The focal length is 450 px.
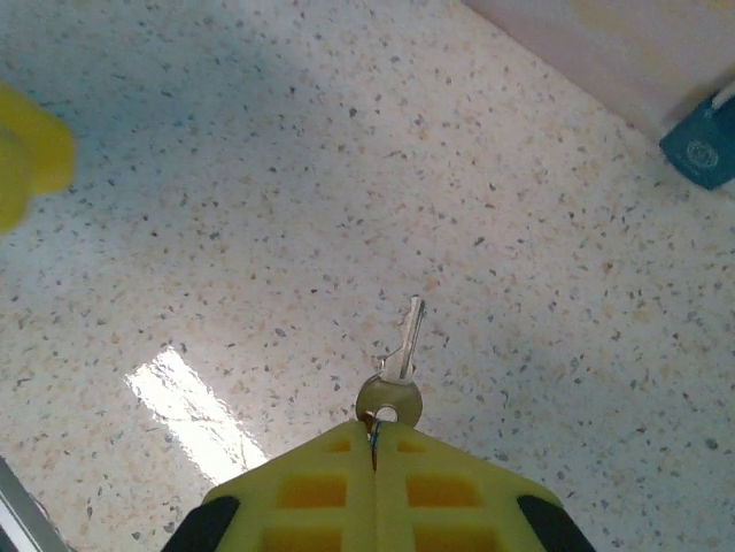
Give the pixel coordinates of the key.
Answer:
(400, 359)

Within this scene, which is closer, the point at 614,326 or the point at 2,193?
the point at 2,193

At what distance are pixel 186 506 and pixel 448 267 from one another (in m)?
0.13

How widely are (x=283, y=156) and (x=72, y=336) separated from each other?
0.361ft

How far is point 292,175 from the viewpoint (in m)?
0.18

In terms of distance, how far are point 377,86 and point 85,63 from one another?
0.13m

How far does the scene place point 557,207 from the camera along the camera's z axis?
6.65 inches

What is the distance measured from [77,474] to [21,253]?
0.09 metres

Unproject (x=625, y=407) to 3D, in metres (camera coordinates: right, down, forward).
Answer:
(0.089, 0.044, 0.155)

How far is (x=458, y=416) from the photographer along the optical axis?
159mm

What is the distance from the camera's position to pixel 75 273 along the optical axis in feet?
0.59

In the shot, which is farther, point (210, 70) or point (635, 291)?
point (210, 70)

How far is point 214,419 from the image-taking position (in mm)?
167

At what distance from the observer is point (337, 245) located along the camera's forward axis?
17.4cm

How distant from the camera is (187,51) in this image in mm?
194

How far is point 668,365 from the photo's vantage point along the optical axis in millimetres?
156

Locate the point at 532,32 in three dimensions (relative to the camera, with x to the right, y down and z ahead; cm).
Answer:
(6.3, -9.5, 17.1)
